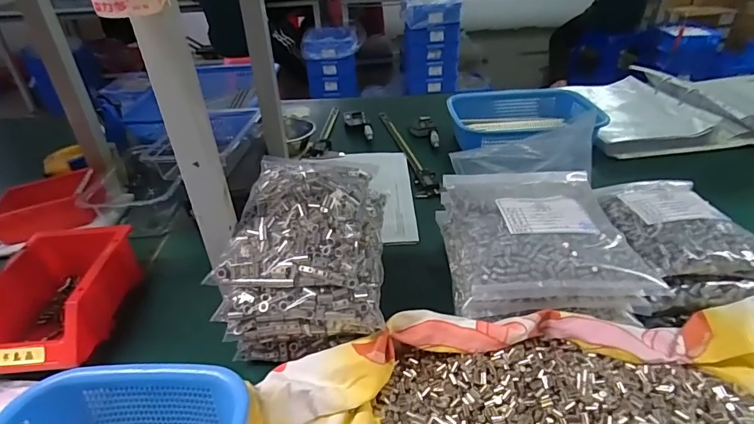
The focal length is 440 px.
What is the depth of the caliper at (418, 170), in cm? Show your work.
Edges: (383, 112), (423, 198)
Actual size across the view ≈ 19.6 cm
Apparent size = √((423 - 383)² + (198 - 112)²) = 95 px
Depth = focal length · actual size / apparent size = 440 · 19.6 / 95 = 90.8 cm
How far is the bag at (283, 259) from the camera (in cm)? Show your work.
Edges: (283, 158), (283, 362)
Actual size across the view ≈ 23.9 cm
Apparent size = 362 - 158 = 204 px
Depth = focal length · actual size / apparent size = 440 · 23.9 / 204 = 51.5 cm
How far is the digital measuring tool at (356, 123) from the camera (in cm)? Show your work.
Edges: (343, 113), (373, 131)
Actual size across the view ≈ 8.0 cm
Apparent size = √((373 - 343)² + (131 - 113)²) = 35 px
Depth = focal length · actual size / apparent size = 440 · 8.0 / 35 = 100.6 cm
